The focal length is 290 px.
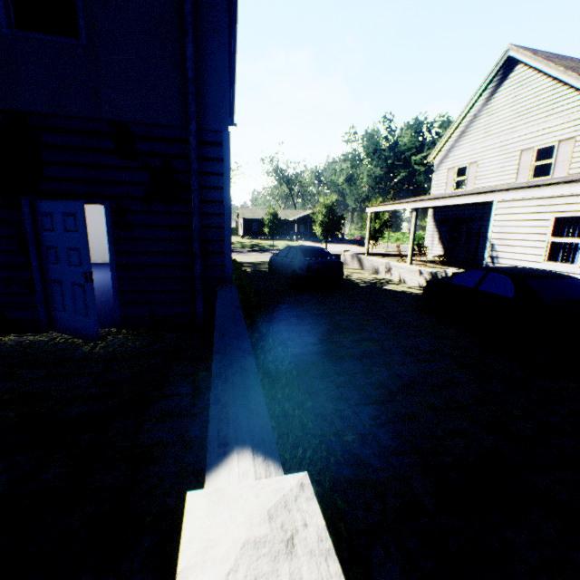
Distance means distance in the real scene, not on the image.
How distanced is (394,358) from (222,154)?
492 centimetres

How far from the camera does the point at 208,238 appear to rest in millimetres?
5324

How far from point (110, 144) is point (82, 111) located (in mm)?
555

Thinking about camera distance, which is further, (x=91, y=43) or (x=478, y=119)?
(x=478, y=119)

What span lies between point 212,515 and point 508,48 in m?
22.2

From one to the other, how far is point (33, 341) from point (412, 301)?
1011cm

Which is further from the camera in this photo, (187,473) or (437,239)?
(437,239)

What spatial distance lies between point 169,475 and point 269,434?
123 centimetres

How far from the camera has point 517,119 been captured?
14922 millimetres

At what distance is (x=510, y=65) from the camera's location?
50.0 feet

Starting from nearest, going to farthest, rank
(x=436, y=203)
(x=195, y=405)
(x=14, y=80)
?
1. (x=195, y=405)
2. (x=14, y=80)
3. (x=436, y=203)

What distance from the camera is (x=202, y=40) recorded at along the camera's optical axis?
4.66 meters

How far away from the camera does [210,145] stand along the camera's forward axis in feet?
16.4

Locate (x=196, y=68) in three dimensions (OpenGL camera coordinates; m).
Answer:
(-1.53, 3.61, -4.72)

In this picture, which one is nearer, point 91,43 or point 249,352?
point 249,352

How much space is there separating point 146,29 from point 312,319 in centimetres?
652

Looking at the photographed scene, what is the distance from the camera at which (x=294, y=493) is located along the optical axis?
1014 millimetres

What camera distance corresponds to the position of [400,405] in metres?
4.09

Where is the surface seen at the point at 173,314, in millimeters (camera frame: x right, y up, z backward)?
(-2194, -453, -5465)

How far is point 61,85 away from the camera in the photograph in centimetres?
438

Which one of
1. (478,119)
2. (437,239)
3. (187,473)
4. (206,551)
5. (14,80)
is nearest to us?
(206,551)

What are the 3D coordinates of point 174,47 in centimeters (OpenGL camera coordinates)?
(-183, 384, -460)

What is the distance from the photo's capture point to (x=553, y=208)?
8.95 m
